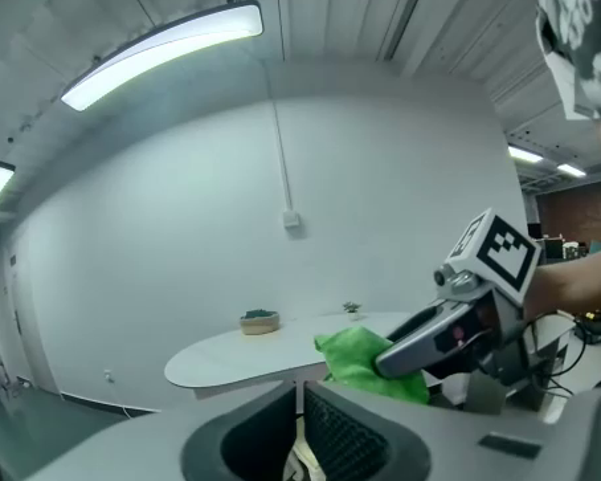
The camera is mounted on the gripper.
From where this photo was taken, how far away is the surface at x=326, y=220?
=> 1181 millimeters
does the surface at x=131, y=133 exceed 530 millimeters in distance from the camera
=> Yes
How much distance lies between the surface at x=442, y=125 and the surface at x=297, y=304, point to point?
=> 1687 millimeters
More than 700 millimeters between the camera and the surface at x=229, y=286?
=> Yes
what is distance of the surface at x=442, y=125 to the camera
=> 1279 millimeters
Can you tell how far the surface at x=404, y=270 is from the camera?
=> 1149 millimeters
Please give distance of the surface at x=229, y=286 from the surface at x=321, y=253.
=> 582 millimeters
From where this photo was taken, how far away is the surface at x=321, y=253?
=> 1158 millimeters
